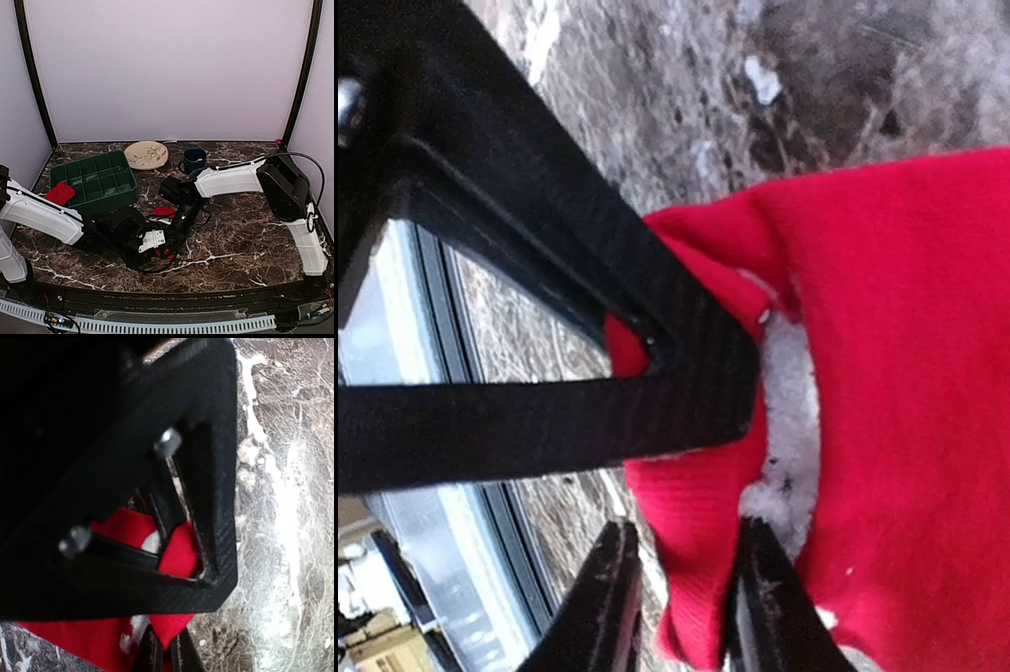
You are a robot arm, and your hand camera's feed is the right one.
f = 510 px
Q: Must the end effector translate rightward to align with the red sock located at (968, 390)? Yes or no?
A: yes
Q: Give the depth of the red sock located at (968, 390) relative to the camera. Use cm.
A: 5.3 cm
